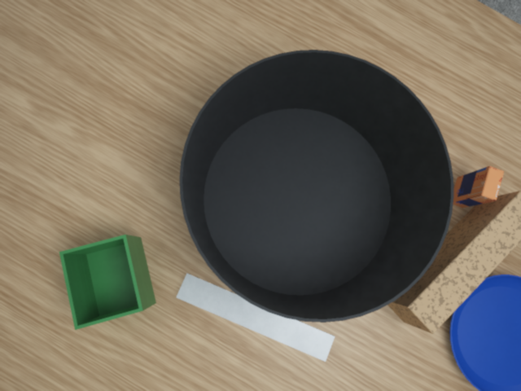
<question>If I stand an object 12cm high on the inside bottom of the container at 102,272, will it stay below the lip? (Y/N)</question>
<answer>N</answer>
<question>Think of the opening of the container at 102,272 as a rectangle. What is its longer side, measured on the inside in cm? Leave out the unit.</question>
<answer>7</answer>
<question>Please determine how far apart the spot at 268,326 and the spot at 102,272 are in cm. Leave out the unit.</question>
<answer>19</answer>
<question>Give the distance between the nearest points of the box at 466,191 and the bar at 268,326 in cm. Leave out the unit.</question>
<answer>20</answer>
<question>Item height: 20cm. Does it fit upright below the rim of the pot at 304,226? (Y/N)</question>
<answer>N</answer>
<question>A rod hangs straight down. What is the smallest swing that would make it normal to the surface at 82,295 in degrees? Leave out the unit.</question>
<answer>90</answer>
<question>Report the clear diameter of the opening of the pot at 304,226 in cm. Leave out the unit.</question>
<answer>23</answer>
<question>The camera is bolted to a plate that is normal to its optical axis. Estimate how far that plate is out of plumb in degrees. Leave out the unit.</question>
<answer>81</answer>
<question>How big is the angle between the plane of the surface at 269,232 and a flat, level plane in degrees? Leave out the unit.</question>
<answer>0</answer>
